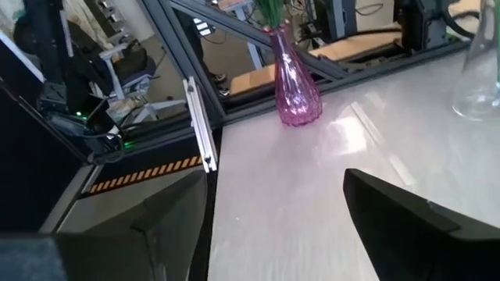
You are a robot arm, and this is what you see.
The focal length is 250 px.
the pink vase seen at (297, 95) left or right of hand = right
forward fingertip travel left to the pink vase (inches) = 10.6
